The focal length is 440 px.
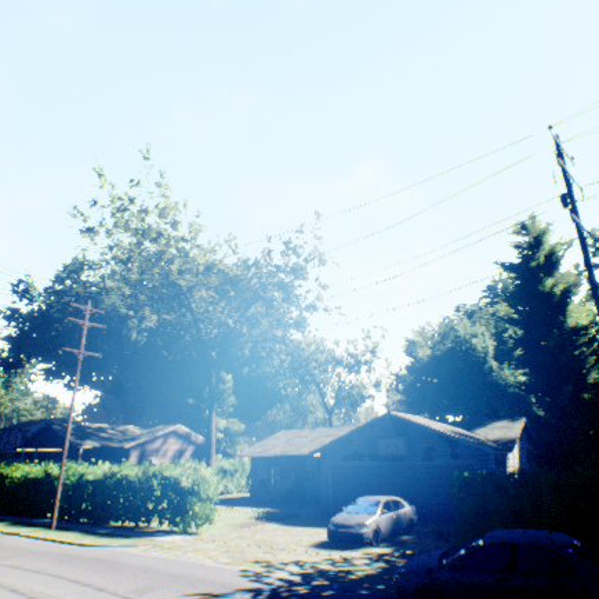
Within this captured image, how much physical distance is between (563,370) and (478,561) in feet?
102

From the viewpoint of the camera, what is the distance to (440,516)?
23.3 m

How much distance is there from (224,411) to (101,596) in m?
56.4

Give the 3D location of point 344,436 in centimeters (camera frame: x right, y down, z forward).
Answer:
(277, 850, 2706)

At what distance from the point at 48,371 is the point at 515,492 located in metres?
71.6

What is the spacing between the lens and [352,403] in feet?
176

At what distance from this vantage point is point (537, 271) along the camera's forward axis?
38.9m

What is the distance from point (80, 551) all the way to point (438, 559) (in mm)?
14079

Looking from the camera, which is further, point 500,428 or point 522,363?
point 522,363

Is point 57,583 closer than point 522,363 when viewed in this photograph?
Yes

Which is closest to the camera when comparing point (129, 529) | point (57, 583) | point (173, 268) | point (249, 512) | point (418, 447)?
point (57, 583)

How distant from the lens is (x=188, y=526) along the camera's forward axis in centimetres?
2057

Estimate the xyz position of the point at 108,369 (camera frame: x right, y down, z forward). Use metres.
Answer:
(-34.11, 12.74, 79.54)

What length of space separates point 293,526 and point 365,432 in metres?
7.09

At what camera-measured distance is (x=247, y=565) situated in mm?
14301

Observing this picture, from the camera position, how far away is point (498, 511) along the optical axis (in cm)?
1331

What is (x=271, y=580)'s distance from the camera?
12543mm

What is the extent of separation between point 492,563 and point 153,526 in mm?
19369

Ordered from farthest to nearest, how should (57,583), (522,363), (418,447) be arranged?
1. (522,363)
2. (418,447)
3. (57,583)

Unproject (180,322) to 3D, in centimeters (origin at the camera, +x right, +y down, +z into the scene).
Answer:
(-1774, 363, 6614)

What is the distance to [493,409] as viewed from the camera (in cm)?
5470

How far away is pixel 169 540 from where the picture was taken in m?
18.6

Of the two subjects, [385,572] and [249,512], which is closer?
[385,572]
